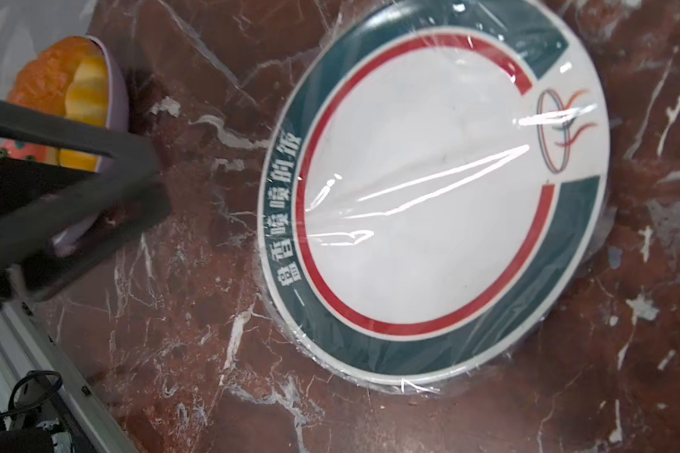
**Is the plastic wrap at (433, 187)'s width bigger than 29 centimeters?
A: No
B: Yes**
A: No

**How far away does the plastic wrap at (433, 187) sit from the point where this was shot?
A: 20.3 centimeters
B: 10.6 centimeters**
A: 20.3 centimeters

